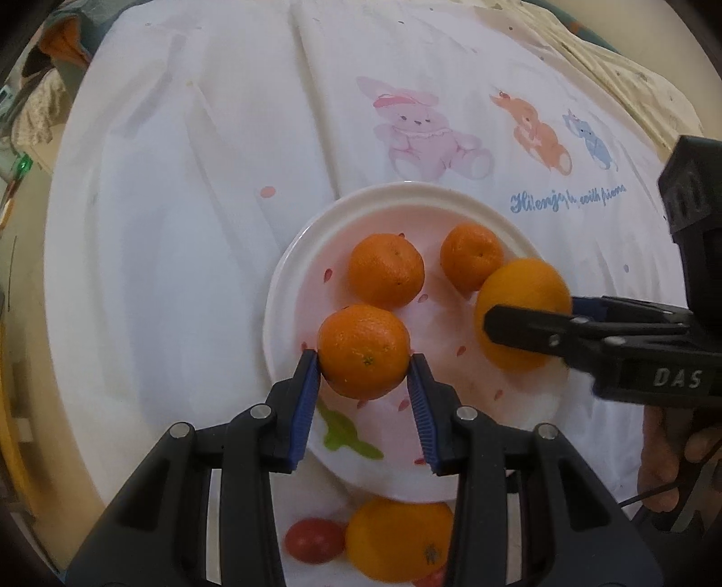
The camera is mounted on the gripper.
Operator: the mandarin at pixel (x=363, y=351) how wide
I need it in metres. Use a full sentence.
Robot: To fit around the mandarin at pixel (x=363, y=351), the fingers should spread 0.04 m.
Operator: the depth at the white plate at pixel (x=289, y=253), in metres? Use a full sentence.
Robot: The z-distance from the camera to the white plate at pixel (x=289, y=253) is 0.15 m.
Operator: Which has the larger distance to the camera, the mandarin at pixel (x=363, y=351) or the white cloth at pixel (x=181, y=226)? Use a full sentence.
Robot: Between the mandarin at pixel (x=363, y=351) and the white cloth at pixel (x=181, y=226), the object deeper in the scene is the white cloth.
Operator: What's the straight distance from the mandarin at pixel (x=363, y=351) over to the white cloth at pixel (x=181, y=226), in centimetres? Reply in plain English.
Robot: Straight-line distance, the mandarin at pixel (x=363, y=351) to the white cloth at pixel (x=181, y=226): 14 cm.
